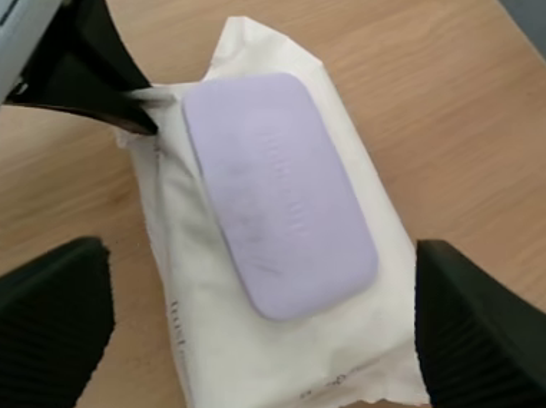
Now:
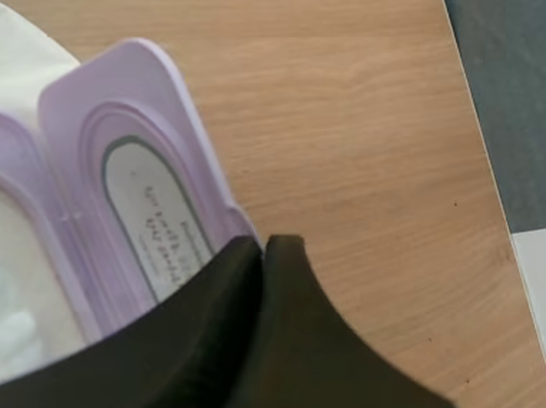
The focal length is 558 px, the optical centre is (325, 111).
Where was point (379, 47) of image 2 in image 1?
[433, 9]
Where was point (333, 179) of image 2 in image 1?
[436, 102]
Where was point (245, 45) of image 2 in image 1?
[347, 37]
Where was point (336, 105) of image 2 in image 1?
[419, 55]
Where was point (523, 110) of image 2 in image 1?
out of view
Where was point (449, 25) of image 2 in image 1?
out of view
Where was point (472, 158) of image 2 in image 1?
[528, 60]
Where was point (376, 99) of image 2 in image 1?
[444, 43]
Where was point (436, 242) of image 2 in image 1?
[524, 123]
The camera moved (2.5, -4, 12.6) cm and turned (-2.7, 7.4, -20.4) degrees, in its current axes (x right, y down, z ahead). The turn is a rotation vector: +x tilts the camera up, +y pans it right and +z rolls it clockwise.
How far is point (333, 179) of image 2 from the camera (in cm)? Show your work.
Match in image 1: (436, 102)
Lens distortion: small
Corrected for the turn = (436, 102) rotated by (2.7, -7.4, 20.4) degrees = (365, 103)
Parallax in y = 103 − 179 = -76 px
Pixels from centre = 103 − 111 = -8 px
Depth = (focal length × move down − pixels from centre × move ahead) / parallax = (558 × (-4) − (-8) × 12.6) / (-76) = (-2232 − (-100.8)) / (-76) = -2131.2 / (-76) = 28.0 cm
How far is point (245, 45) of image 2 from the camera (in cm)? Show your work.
Match in image 1: (347, 37)
Lens distortion: small
Corrected for the turn = (347, 37) rotated by (2.7, -7.4, 20.4) degrees = (306, 10)
Parallax in x = 306 − 245 = 61 px
Pixels from centre = 306 − 325 = -19 px
Depth = (focal length × move right − pixels from centre × move ahead) / parallax = (558 × 2.5 − (-19) × 12.6) / 61 = (1395 − (-239.4)) / 61 = 1634.4 / 61 = 26.8 cm
